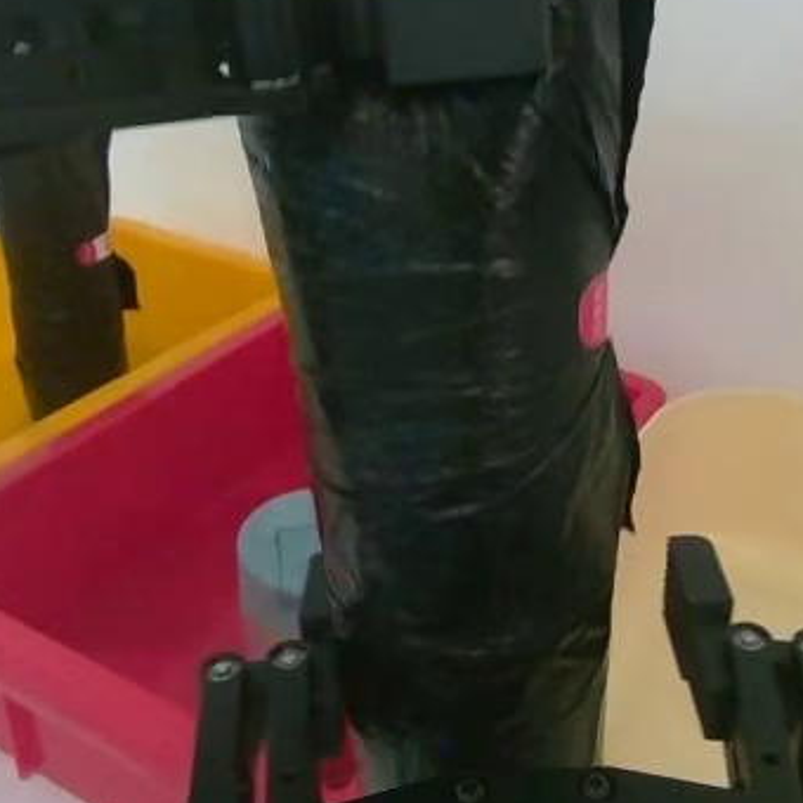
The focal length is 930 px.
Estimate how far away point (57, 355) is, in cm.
41.4
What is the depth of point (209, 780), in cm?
11.6
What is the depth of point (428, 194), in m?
0.118
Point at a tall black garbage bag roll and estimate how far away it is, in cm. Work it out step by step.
Position in the image: (48, 192)
Edge pixels: (11, 286), (127, 266)
Size in the image = √((127 - 11)² + (286 - 266)²) = 118 px
Actual size ≈ 4.9 cm
Depth = focal length · actual size / size in the image = 930 · 4.9 / 118 = 38.6 cm
